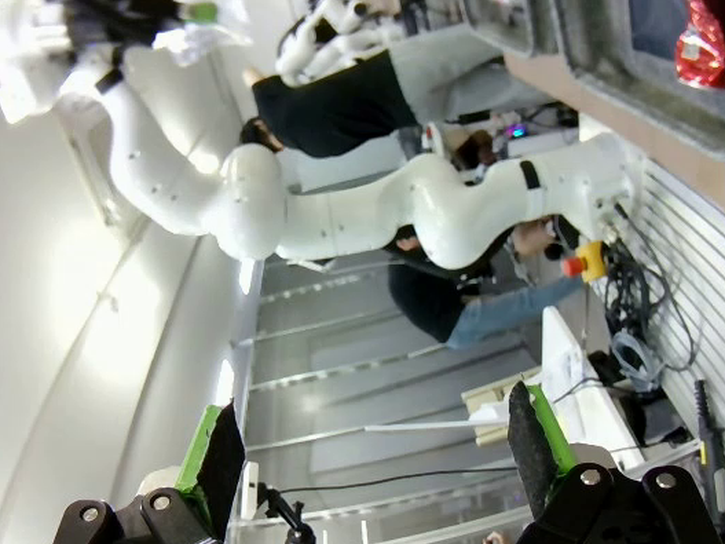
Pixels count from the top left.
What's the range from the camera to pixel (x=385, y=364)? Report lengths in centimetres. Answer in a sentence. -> From the viewpoint of this photo, pixel (x=385, y=364) is 403.8 centimetres away.
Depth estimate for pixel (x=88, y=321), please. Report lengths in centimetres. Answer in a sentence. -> From where the picture was taken, pixel (x=88, y=321) is about 225.0 centimetres away.
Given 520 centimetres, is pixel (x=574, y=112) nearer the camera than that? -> yes
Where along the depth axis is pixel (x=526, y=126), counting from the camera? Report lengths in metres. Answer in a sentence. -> From the lens, pixel (x=526, y=126) is about 2.627 metres away.
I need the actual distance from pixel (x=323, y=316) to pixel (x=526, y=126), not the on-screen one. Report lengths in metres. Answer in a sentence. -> The distance from pixel (x=323, y=316) to pixel (x=526, y=126) is 2.559 metres.
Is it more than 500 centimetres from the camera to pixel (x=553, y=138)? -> no
